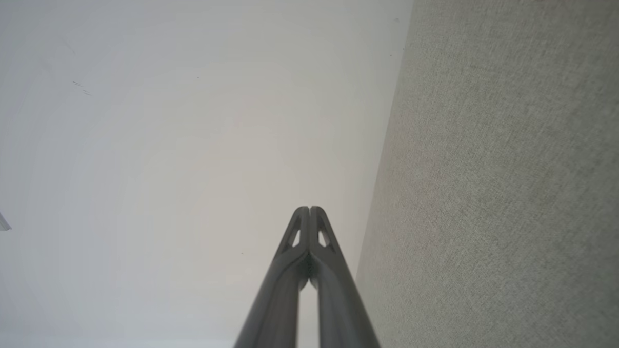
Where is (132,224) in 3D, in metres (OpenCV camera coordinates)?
(-0.427, 0.122, 0.594)

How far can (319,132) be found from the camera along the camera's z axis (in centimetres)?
55.7

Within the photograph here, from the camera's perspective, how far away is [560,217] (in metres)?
0.118

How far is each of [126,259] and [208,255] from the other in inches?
8.15

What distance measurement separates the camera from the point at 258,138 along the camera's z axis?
0.552 metres

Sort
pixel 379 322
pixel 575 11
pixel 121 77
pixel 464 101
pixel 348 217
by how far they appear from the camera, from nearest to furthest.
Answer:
pixel 575 11, pixel 464 101, pixel 379 322, pixel 121 77, pixel 348 217

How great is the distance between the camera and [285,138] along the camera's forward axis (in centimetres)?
55.7

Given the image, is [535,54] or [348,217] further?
[348,217]

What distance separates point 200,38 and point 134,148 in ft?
0.867

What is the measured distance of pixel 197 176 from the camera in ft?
1.862

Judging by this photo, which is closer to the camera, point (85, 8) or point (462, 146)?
point (462, 146)

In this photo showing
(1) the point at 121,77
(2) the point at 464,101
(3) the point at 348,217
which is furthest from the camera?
(3) the point at 348,217

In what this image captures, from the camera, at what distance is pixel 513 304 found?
14.1 centimetres

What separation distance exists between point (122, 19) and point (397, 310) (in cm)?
63.5

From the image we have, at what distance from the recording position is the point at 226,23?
47.7 centimetres

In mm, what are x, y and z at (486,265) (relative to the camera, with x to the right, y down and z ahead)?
(116, 60, 160)

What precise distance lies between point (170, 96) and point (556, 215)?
1.894 feet

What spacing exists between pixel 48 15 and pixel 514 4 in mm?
665

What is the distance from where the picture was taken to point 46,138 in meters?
0.497

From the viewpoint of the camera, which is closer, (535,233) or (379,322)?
(535,233)

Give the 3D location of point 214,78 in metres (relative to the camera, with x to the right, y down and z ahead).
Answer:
(-0.186, -0.187, 0.501)

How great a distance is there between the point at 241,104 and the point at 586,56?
50.2 centimetres

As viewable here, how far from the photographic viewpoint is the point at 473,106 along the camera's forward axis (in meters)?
0.176
